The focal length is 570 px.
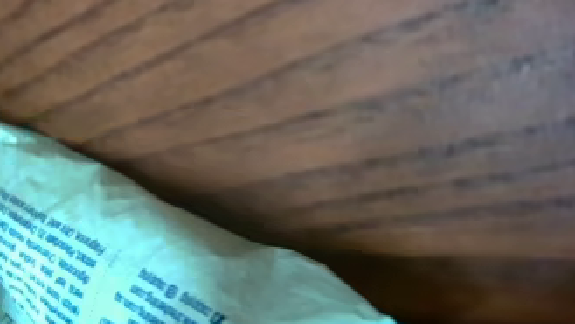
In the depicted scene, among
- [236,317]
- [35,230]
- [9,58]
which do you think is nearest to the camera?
[236,317]

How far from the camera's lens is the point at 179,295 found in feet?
0.26

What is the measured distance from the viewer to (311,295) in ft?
0.26

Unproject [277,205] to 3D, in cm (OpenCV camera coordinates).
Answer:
(-0.2, 0.7, 9.4)

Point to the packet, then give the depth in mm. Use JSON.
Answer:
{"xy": [158, 314], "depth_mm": 80}

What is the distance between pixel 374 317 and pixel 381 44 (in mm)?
36

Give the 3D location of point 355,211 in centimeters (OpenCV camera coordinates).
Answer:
(1.0, 0.7, 8.7)

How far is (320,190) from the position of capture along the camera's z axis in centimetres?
8.9

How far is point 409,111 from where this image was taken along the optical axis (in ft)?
0.26

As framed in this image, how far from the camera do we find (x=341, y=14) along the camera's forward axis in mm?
81

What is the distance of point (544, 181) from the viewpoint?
0.07 metres

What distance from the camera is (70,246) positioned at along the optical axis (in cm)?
9.2

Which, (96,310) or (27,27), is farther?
(27,27)

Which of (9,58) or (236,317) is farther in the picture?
(9,58)

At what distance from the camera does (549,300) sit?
7.8 cm

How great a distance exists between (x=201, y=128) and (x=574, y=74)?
54 millimetres

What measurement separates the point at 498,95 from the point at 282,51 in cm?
3.0
